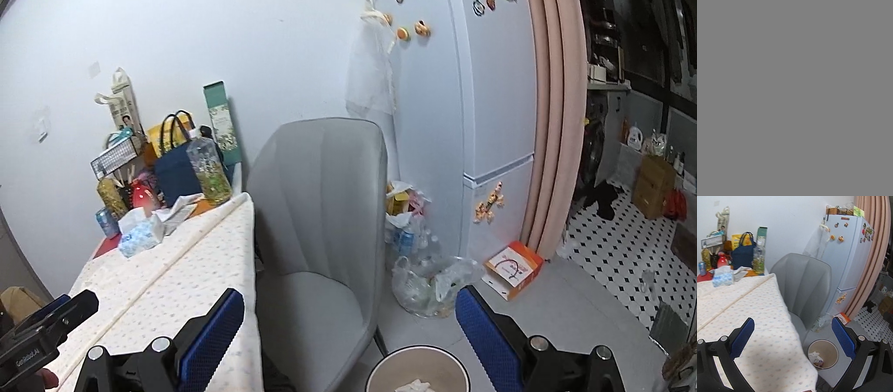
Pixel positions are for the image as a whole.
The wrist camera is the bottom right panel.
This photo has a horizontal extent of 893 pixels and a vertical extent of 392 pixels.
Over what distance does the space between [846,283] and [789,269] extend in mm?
678

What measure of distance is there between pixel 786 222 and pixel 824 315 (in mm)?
1172

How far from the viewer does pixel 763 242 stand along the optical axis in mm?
850

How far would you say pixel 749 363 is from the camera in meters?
0.204

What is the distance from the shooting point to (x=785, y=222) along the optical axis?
86.1 centimetres

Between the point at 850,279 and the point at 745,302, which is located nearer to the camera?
the point at 745,302

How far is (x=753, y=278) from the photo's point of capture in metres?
0.552

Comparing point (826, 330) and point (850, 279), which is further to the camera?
point (826, 330)

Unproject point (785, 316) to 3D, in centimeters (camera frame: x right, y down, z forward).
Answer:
(-3.8, 9.3, 39.6)

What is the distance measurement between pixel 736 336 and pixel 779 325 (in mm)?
293

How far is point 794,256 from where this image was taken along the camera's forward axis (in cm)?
73.2

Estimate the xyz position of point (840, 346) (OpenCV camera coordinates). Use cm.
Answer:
(59.1, 69.3, 103.9)

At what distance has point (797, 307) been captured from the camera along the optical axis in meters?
0.791

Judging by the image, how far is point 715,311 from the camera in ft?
1.002

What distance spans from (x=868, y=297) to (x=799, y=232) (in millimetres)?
1938

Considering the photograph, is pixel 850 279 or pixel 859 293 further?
pixel 859 293

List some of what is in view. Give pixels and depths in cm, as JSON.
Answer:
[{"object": "table", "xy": [729, 310], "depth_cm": 34.6}]

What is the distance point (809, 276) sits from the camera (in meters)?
0.686
